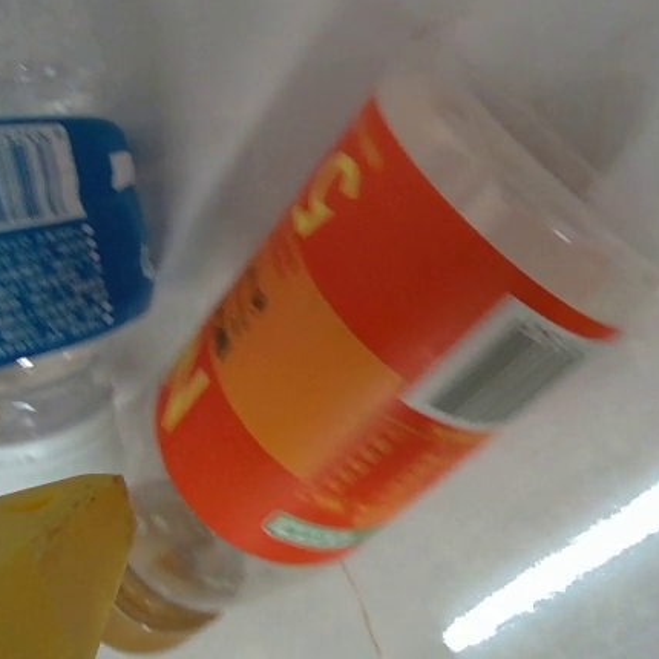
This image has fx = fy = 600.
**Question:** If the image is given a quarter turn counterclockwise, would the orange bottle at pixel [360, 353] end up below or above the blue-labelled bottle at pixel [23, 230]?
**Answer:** above

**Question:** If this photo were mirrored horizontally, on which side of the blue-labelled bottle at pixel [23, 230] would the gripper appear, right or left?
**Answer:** left

